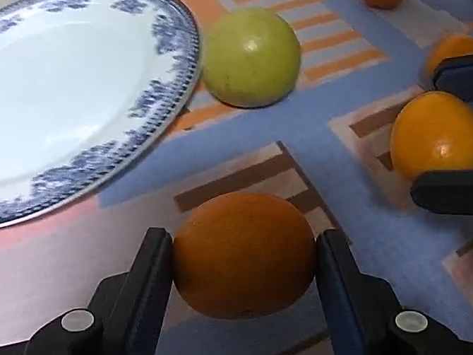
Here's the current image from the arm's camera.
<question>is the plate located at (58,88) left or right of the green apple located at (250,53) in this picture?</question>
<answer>Left.</answer>
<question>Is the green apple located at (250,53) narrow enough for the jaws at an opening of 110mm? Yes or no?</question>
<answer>Yes.</answer>
